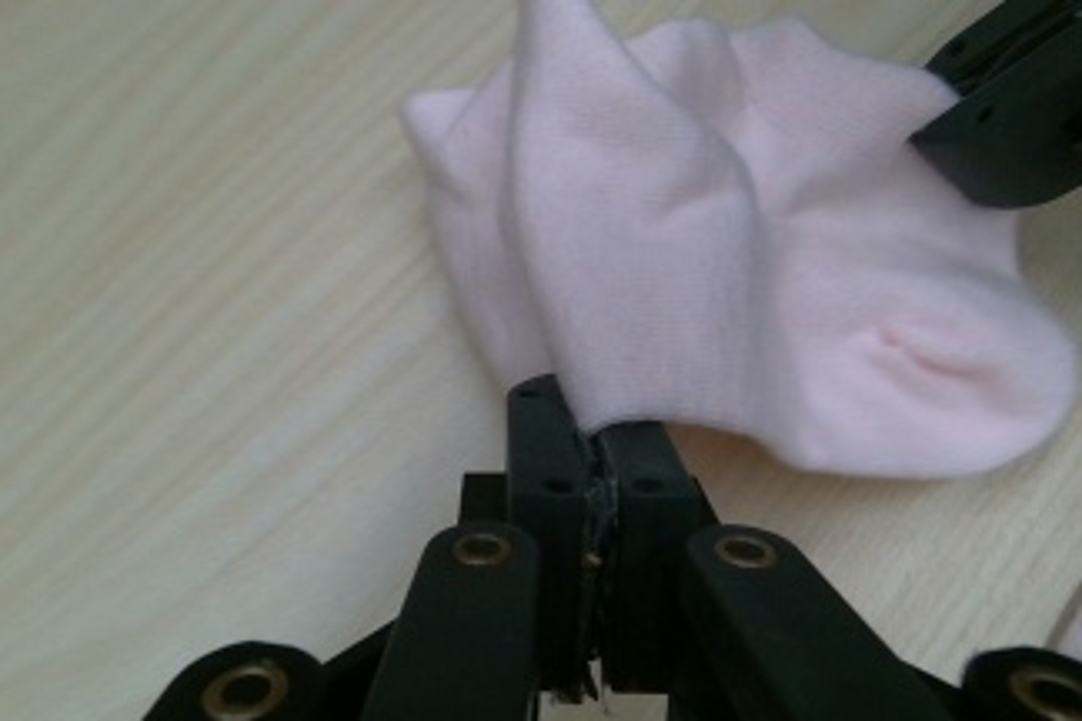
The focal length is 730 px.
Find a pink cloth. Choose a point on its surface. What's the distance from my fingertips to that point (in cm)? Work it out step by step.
Where the fingertips would meet: pixel (572, 449), depth ≈ 11.4 cm
Pink cloth: pixel (716, 252), depth ≈ 9.1 cm
Ahead = object depth - fingertip depth = 9.1 - 11.4 = -2.3 cm
Right of the fingertips ≈ 1.6 cm
Down from the fingertips ≈ -2.6 cm
Distance = √(ahead² + right² + down²) = √((-2.3)² + 1.6² + (-2.6)²) = 3.8 cm
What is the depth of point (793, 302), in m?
0.103
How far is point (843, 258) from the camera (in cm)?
10.4
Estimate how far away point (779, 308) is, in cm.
10.2
